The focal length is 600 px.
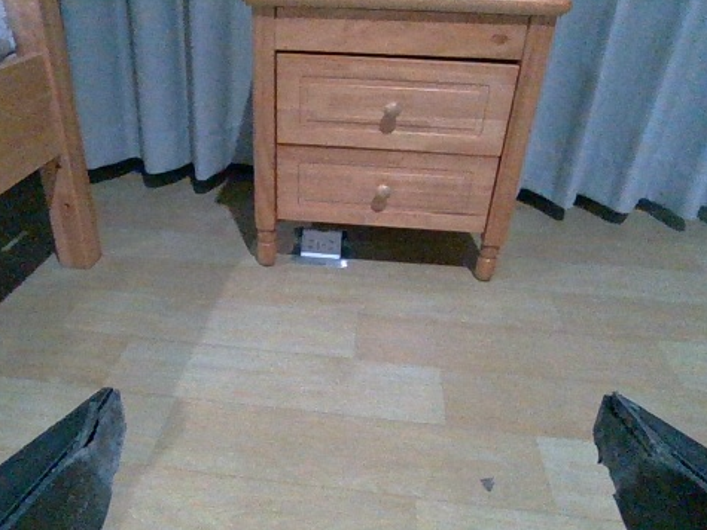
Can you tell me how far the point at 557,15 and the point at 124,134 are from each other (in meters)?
0.899

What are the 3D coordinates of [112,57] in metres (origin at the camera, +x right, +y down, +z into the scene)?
(-0.495, -0.427, 1.197)

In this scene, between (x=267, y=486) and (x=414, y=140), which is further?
(x=414, y=140)

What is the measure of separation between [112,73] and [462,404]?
95.8cm

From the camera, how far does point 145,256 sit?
3.762 feet

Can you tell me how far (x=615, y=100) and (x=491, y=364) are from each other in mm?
632

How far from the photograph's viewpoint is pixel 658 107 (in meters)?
1.183

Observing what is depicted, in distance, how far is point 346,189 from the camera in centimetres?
100.3

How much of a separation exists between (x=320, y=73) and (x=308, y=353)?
430 millimetres

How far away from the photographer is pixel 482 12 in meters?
0.855

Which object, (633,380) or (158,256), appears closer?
(633,380)

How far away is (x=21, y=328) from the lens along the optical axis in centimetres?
92.8

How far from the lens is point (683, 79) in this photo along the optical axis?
118.5cm

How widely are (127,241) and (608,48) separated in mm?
996

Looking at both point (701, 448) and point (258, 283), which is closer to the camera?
point (701, 448)

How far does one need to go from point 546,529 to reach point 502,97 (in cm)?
60.1

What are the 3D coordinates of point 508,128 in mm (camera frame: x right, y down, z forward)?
(236, -208, 942)

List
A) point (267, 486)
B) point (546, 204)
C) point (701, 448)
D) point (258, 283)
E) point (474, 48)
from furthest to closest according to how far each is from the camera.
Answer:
1. point (546, 204)
2. point (258, 283)
3. point (474, 48)
4. point (267, 486)
5. point (701, 448)

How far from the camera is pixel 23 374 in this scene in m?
0.832

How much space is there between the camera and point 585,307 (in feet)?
3.540

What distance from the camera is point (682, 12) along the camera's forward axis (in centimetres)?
110.3

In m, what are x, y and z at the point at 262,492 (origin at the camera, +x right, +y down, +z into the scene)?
(-0.108, 0.270, 0.688)

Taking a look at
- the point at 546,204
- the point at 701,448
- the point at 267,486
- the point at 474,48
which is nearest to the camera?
the point at 701,448
